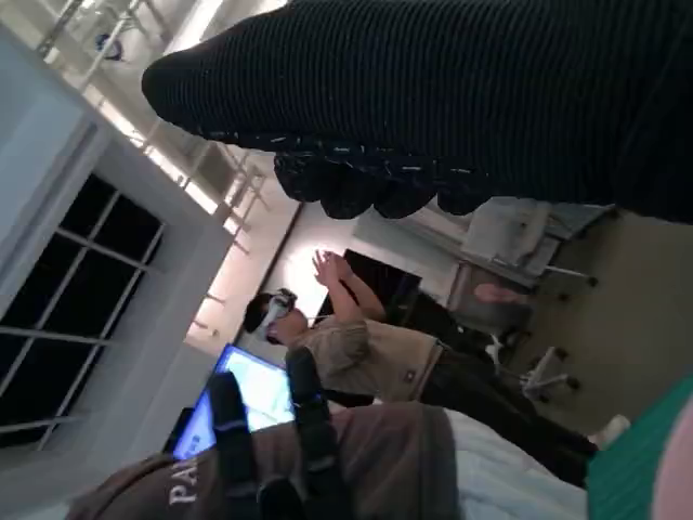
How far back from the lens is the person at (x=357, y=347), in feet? ~5.0 ft
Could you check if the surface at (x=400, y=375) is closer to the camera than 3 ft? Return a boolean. False
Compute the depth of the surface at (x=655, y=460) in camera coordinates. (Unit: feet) ~1.3 ft
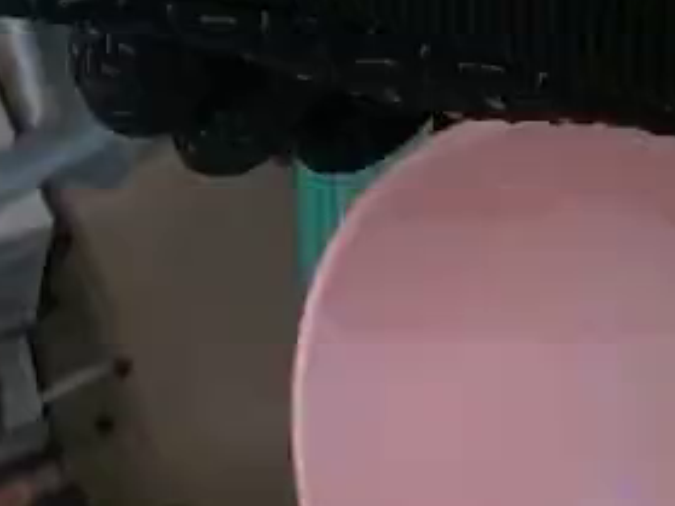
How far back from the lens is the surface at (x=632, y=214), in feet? ~0.5 ft
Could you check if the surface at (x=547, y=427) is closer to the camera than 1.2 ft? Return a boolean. True
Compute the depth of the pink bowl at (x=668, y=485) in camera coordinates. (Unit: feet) ~0.7 ft
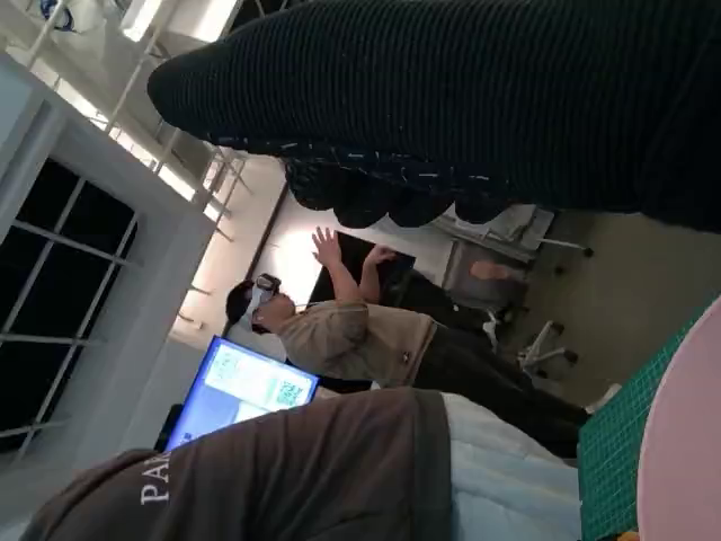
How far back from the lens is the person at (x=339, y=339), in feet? ~4.5 ft
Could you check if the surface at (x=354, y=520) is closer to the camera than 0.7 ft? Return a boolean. False
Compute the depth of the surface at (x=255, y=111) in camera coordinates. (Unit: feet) ~0.3 ft
